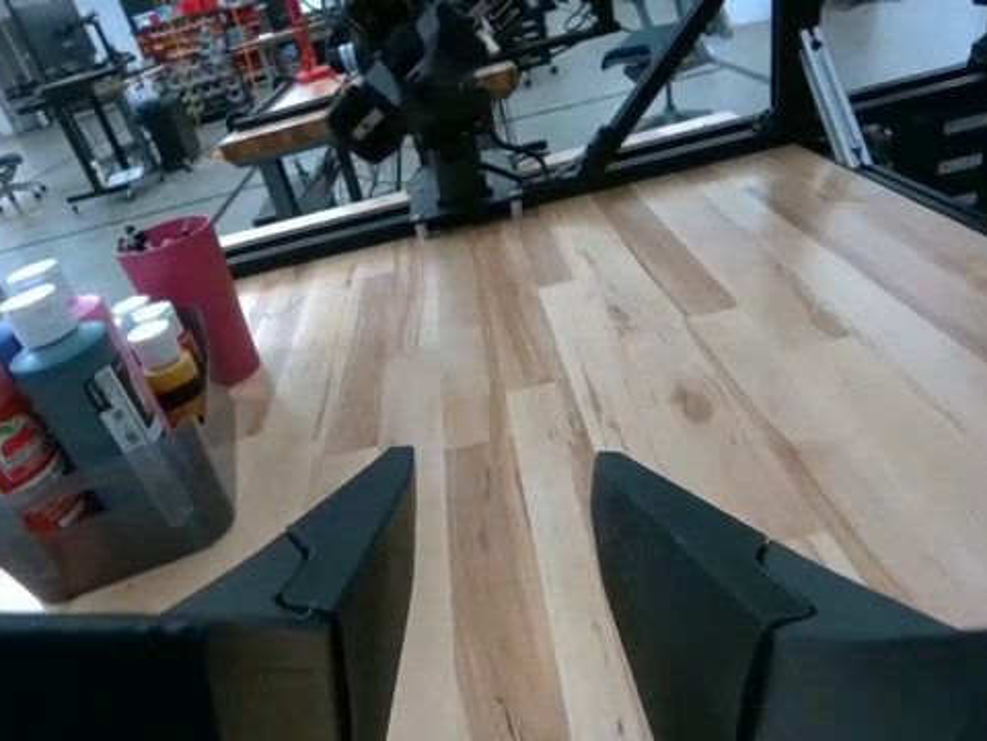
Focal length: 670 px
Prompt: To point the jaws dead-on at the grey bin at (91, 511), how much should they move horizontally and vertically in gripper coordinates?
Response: 20.4 centimeters left; 13.7 centimeters down.

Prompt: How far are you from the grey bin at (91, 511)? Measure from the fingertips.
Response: 32.9 centimeters.

